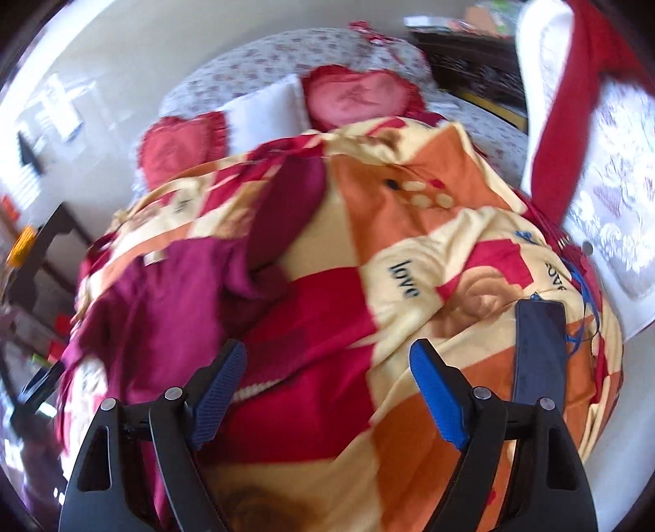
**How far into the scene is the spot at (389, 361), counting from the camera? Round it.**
25 cm.

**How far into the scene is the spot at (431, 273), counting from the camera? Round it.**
29 cm.

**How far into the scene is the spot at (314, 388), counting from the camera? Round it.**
23 cm.

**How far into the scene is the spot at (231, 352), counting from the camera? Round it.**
10 cm.

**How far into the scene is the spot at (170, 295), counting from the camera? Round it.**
35 cm.

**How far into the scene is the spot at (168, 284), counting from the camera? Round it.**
36 cm.

